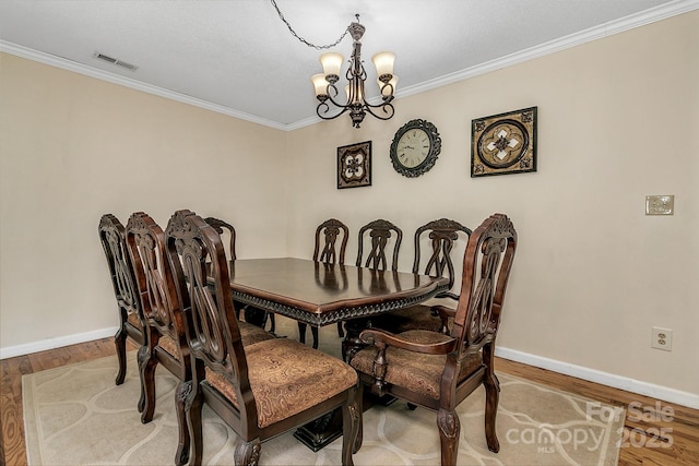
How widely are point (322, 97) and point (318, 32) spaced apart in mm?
592

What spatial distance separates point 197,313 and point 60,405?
55.7 inches

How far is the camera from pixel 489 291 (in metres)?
1.32

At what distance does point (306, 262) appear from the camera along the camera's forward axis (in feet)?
9.09

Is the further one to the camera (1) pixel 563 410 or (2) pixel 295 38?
(2) pixel 295 38

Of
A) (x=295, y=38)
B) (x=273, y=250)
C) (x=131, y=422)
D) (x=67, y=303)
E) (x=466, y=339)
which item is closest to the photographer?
(x=466, y=339)

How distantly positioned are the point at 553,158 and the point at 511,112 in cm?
49

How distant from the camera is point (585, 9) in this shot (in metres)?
2.09

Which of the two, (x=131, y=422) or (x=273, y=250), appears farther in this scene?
(x=273, y=250)

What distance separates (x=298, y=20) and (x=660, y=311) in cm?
294

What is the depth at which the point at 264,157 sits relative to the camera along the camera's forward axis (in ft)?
14.4

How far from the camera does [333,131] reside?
4082 millimetres

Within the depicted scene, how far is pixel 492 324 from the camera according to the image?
4.82 feet

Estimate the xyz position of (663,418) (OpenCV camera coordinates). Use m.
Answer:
(1.74, 1.03, 1.86)

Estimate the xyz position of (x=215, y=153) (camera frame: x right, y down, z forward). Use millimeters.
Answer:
(-1544, -920, 3877)

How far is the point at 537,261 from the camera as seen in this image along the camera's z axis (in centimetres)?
257

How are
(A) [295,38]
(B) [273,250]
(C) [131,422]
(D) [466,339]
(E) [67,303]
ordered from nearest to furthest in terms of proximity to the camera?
(D) [466,339] < (C) [131,422] < (A) [295,38] < (E) [67,303] < (B) [273,250]

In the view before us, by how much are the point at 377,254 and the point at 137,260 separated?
1.94 m

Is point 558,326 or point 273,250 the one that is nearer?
point 558,326

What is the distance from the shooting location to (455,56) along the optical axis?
8.78ft

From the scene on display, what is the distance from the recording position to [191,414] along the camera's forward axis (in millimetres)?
1309

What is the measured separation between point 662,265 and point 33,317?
4548 millimetres

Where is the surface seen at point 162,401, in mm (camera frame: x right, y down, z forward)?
(-1097, 985, 1968)
